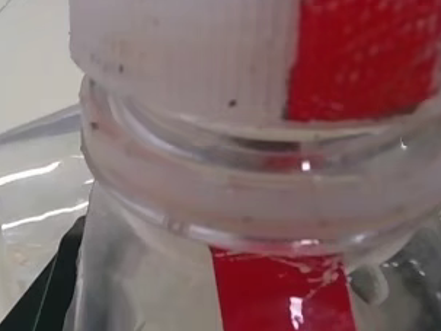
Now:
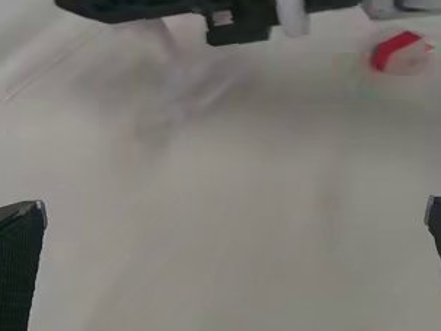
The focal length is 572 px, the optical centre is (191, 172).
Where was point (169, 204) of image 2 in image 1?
out of view
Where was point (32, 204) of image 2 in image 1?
on the gripper
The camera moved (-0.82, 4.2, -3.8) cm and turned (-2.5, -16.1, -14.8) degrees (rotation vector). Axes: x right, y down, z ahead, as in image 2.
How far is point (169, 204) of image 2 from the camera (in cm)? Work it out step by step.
In image 1: out of view, so can't triangulate
Estimated depth ≈ 25.3 cm
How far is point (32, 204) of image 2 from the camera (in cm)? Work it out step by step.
In image 1: it moves with the camera, so can't triangulate
Estimated depth ≈ 9.8 cm
